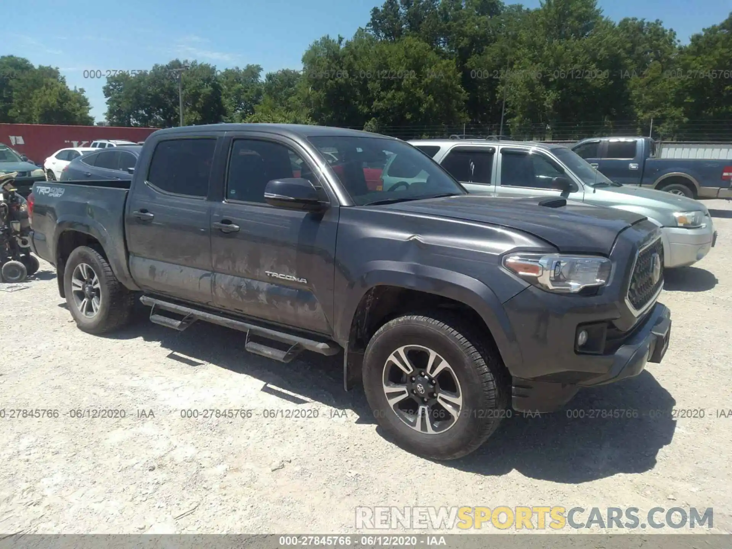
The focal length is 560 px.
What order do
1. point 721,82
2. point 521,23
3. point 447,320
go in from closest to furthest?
point 447,320
point 721,82
point 521,23

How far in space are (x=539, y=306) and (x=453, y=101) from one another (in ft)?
141

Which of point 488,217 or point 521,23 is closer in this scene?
point 488,217

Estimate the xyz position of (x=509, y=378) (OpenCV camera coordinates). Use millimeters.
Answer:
(832, 604, 3254)

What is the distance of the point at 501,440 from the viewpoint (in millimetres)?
3648

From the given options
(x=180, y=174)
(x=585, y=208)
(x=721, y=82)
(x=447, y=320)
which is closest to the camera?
(x=447, y=320)

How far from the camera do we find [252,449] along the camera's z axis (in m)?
3.55

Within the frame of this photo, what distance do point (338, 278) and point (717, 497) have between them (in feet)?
8.12

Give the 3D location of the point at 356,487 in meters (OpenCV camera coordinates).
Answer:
(-0.05, 1.20, 3.16)

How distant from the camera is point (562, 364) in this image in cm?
294

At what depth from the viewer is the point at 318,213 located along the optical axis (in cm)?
374

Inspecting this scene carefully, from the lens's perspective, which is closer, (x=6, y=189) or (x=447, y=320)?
(x=447, y=320)

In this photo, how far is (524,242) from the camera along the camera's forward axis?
3.02 metres

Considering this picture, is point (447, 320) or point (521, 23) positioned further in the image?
point (521, 23)

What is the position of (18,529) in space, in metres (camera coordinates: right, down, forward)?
(-1.74, 1.28, 2.81)

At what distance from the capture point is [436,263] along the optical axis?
3203 millimetres

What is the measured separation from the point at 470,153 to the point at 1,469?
6.69 m

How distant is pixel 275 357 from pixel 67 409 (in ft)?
5.20

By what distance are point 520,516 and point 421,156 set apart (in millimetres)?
3043

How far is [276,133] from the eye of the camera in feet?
13.7

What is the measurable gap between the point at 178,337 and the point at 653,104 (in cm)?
4528

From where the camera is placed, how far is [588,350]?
2.96m

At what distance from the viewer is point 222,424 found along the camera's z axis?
3.85 meters
